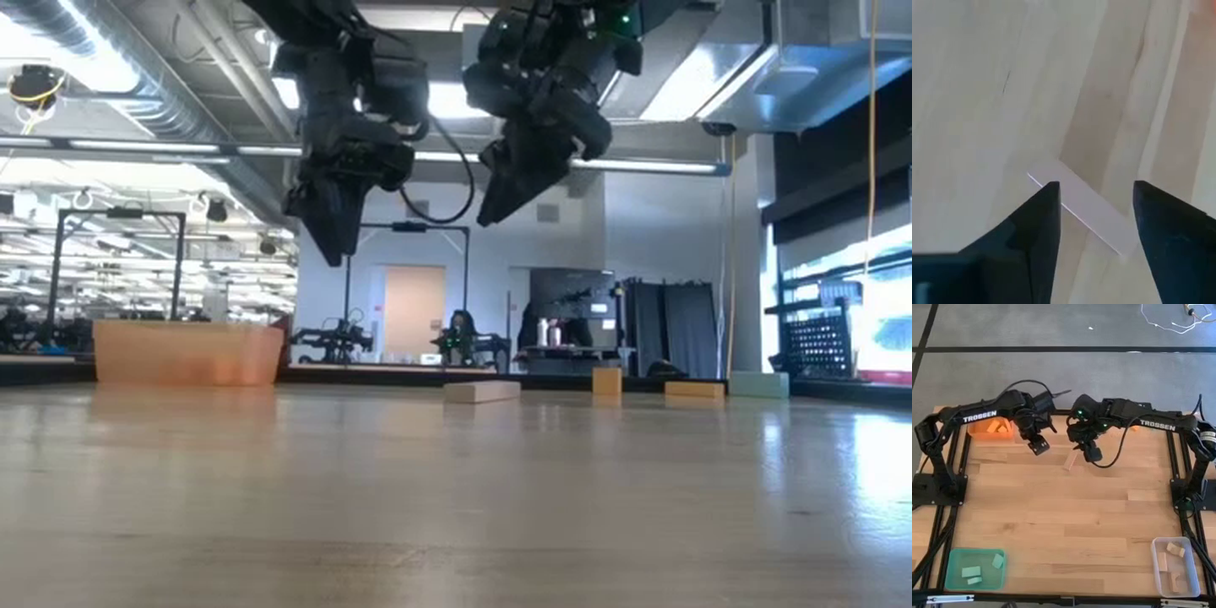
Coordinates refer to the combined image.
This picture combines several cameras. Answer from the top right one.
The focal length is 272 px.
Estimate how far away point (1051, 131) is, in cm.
27.7
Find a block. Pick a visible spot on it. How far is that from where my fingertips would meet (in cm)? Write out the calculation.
Where the fingertips would meet: at (1097, 197), depth: about 10.9 cm
Block: at (1079, 210), depth: about 26.8 cm
Ahead = object depth - fingertip depth = 26.8 - 10.9 = 15.9 cm
Right of the fingertips: about -0.2 cm
Down from the fingertips: about 4.0 cm
Total distance = sqrt(ahead^2 + right^2 + down^2) = sqrt(15.9^2 + (-0.2)^2 + 4.0^2) = 16.4 cm
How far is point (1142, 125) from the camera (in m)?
0.291
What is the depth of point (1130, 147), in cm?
28.6
